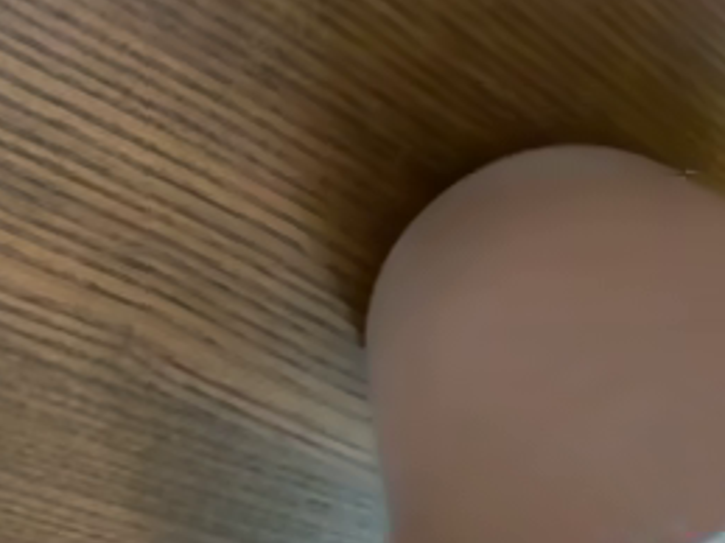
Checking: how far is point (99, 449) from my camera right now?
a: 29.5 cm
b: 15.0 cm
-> b
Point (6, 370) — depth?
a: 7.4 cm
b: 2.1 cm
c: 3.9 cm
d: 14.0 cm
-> d
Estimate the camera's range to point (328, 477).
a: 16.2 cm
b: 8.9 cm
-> a
